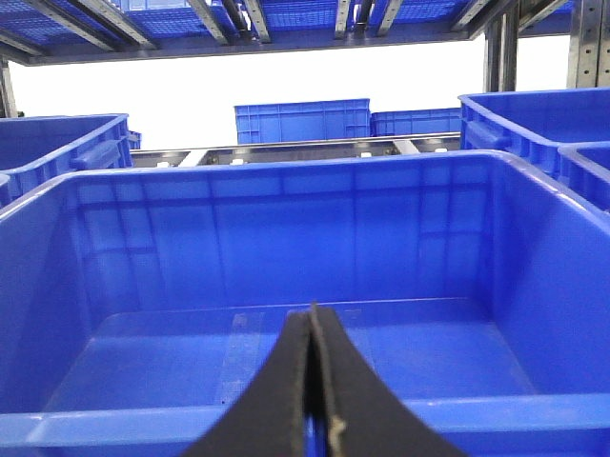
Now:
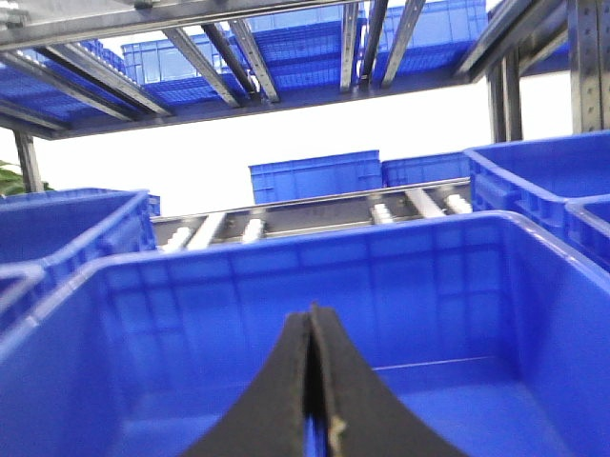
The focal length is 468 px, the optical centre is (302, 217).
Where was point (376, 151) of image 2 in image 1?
[367, 100]
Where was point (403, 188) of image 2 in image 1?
[391, 139]
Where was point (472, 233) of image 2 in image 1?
[461, 171]
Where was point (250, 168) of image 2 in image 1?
[235, 108]
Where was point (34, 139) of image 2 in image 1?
[9, 63]
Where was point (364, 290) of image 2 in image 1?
[345, 223]
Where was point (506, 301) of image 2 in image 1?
[487, 242]
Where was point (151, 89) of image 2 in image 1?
[135, 18]
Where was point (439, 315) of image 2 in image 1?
[419, 253]
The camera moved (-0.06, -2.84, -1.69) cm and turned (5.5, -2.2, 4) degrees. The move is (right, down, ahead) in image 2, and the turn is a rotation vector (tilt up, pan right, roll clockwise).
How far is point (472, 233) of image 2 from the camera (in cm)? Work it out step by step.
Same point in image 1: (461, 171)
Lens distortion: small
Corrected for the turn = (461, 171) rotated by (-5.5, 2.2, -4) degrees = (478, 204)
Shift in y = 204 - 233 = -29 px
Pixels from centre = 204 - 217 = -13 px
Depth = (focal length · move down - pixels from centre · move ahead) / shift = (468 · (-2.84) - (-13) · (-1.69)) / (-29) = (-1329.12 - 21.97) / (-29) = -1351.09 / (-29) = 46.6 cm
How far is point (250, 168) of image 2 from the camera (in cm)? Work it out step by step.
Same point in image 1: (235, 108)
Lens distortion: small
Corrected for the turn = (235, 108) rotated by (-5.5, 2.2, -4) degrees = (249, 159)
Shift in y = 159 - 168 = -9 px, too small to triangulate
Estimated depth ≈ 156.7 cm
